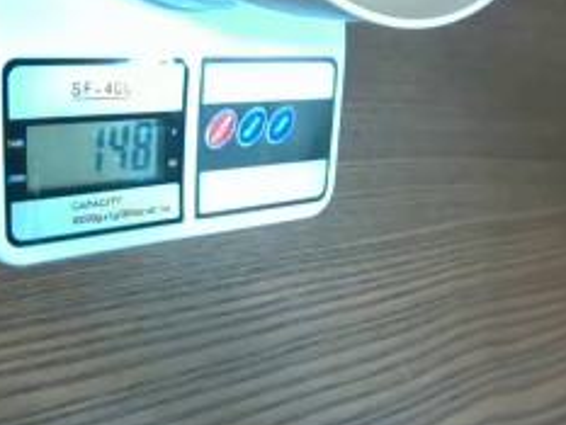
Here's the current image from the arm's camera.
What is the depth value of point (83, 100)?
about 23.6 centimetres

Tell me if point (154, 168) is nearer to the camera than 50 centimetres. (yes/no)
yes

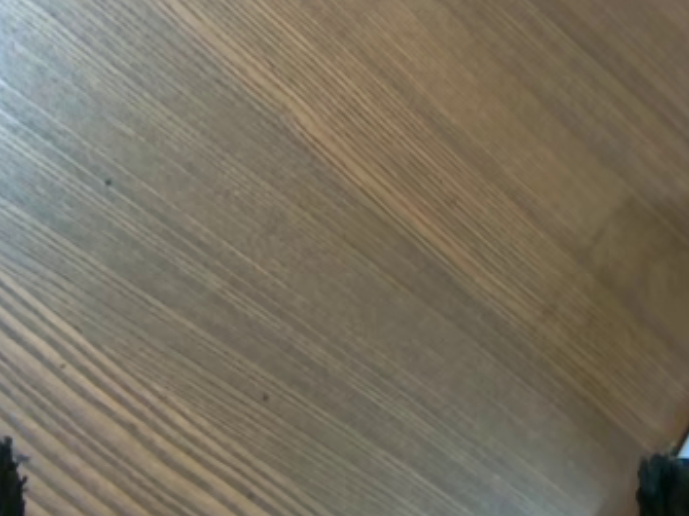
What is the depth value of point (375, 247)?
about 30.4 centimetres

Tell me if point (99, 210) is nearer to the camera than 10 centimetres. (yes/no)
no

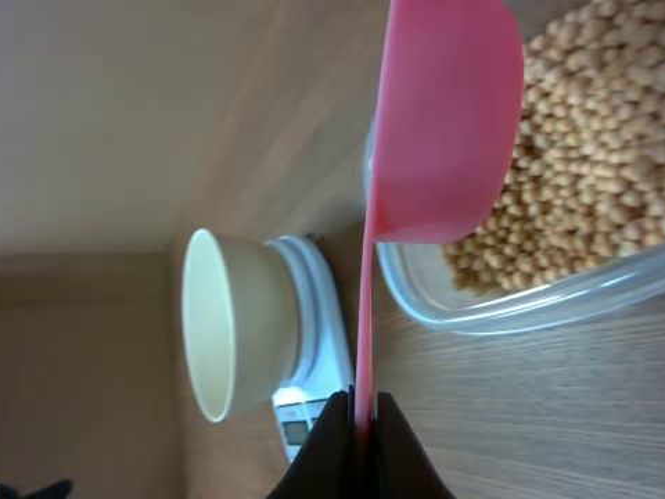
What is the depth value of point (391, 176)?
about 10.5 centimetres

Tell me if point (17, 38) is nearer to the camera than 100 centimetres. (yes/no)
yes

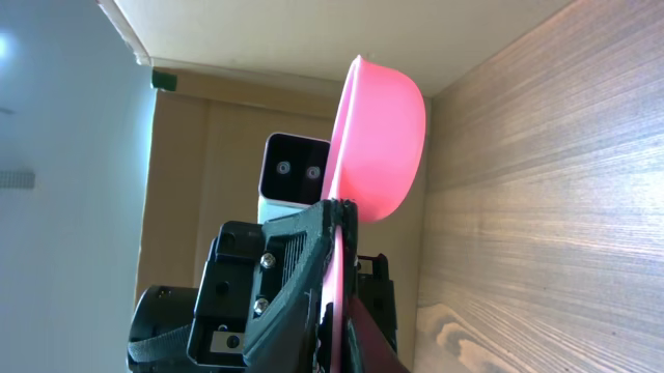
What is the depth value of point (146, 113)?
about 209.3 centimetres

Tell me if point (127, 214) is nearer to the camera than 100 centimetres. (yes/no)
no

